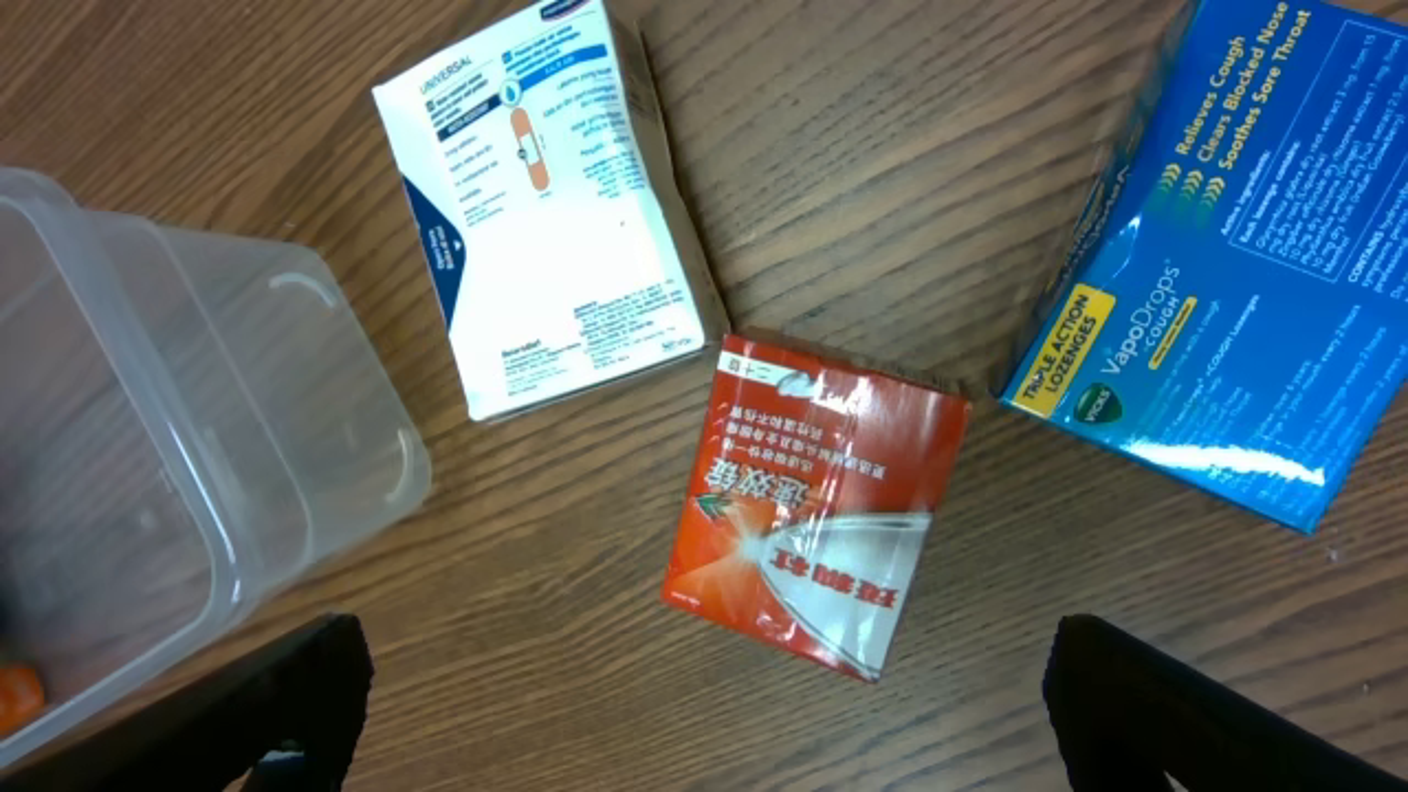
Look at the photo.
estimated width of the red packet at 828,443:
0.069 m.
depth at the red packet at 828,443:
0.200 m.
